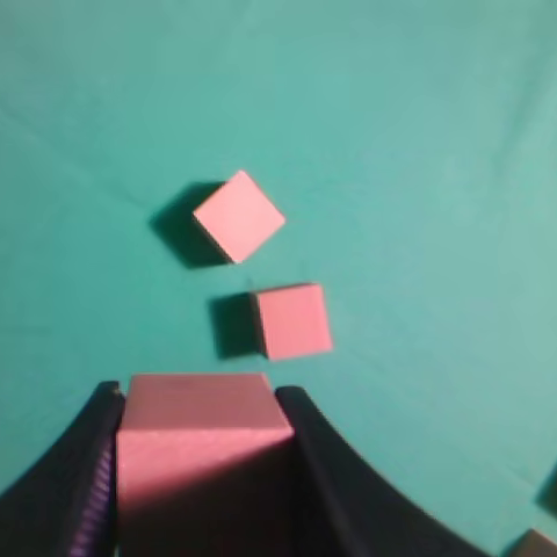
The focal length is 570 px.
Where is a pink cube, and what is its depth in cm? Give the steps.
Pixel: (238, 217)
Endpoints: (216, 190), (261, 244)
Apparent span = sqrt((261 - 216)**2 + (244 - 190)**2) = 70 px
Real span ~ 3.3 cm
Depth = focal length * real span / apparent span = 570 * 3.3 / 70 = 26.9 cm
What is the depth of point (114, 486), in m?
0.090
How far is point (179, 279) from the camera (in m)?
0.282
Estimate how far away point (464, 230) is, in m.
0.297
